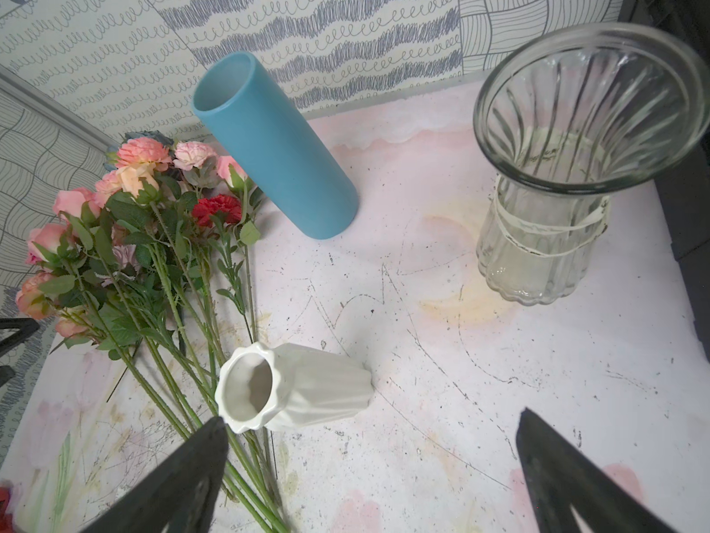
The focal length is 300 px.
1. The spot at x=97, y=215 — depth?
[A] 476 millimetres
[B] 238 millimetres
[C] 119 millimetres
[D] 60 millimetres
[A]
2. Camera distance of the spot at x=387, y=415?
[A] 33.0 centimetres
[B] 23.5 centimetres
[A]
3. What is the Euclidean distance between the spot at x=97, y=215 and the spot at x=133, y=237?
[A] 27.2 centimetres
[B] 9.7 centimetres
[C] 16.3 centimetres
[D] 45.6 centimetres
[B]
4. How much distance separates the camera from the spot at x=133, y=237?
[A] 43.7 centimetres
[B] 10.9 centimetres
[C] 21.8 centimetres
[A]
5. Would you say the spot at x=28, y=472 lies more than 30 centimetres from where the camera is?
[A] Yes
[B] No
[A]
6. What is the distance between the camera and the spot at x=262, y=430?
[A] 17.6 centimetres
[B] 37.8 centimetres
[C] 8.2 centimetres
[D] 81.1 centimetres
[B]
